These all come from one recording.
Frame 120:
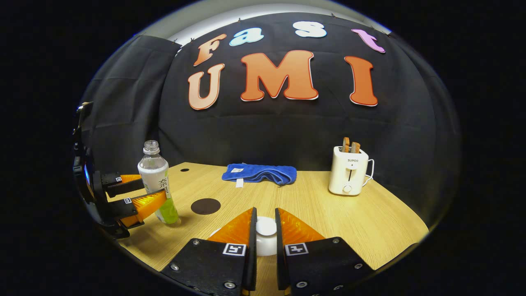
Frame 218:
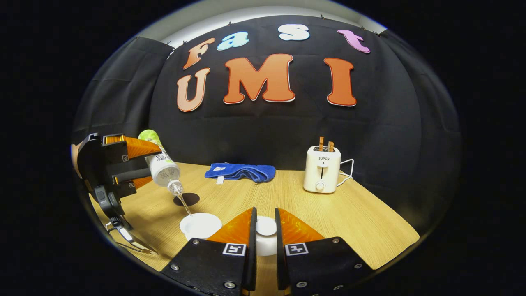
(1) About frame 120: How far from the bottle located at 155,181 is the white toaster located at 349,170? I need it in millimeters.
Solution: 465
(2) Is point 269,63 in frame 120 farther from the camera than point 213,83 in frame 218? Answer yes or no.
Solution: no
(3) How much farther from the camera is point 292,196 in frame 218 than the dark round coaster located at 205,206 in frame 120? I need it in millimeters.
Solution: 65
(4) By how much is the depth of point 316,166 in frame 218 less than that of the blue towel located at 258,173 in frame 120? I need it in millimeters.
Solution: 154
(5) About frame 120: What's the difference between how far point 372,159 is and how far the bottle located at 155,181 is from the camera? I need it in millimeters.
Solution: 297
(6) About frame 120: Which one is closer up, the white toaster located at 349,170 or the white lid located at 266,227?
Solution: white lid
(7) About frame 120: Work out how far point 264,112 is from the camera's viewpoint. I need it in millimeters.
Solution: 571
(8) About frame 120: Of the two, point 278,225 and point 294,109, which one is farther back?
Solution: point 294,109
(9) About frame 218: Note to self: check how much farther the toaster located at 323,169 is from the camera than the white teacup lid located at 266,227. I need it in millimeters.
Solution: 261
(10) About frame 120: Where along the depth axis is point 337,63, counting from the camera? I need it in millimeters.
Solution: 377
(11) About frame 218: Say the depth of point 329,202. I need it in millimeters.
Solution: 325
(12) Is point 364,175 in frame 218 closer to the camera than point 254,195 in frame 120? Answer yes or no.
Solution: no
